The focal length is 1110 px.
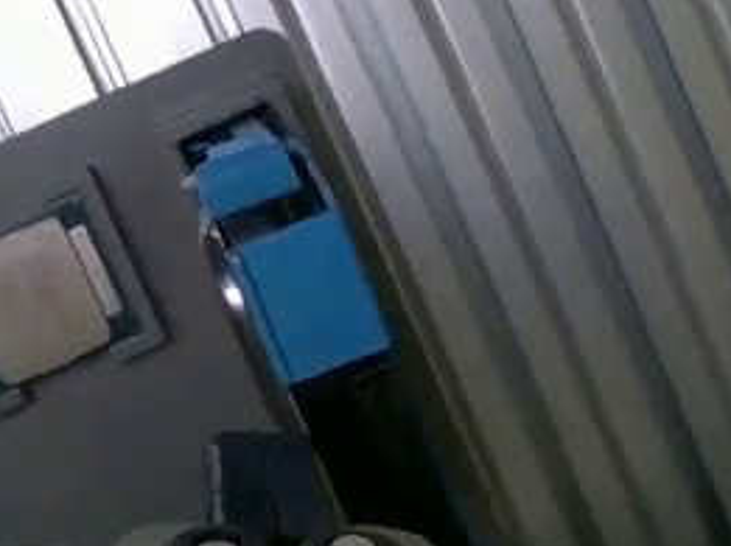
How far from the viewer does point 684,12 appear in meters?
0.35

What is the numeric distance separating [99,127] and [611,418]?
0.18 m

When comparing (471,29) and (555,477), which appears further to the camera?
(555,477)

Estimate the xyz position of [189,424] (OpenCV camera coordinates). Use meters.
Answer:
(-0.054, 0.046, 0.342)

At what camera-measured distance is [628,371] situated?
0.37m

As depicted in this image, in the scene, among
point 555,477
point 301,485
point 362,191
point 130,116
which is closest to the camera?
point 301,485

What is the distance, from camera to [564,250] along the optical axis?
0.36 m

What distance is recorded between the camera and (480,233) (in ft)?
1.15

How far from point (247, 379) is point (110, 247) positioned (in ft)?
0.20

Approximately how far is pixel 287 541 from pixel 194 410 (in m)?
0.21

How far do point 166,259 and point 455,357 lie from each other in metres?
0.10

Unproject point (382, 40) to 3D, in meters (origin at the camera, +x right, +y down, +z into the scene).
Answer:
(0.005, -0.071, 0.338)

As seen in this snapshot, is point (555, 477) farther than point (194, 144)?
Yes

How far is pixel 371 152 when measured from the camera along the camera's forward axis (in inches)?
13.47

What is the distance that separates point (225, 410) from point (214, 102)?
0.09m

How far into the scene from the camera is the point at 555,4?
343 millimetres

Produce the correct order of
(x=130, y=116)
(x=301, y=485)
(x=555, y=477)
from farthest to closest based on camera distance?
1. (x=555, y=477)
2. (x=130, y=116)
3. (x=301, y=485)

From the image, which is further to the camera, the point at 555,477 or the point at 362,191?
the point at 555,477

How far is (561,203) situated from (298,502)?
0.22 meters

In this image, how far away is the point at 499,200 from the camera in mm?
351

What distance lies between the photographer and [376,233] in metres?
0.35

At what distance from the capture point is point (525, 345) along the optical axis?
36.0 centimetres

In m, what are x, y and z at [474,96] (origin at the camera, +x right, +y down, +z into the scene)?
(0.033, -0.054, 0.345)
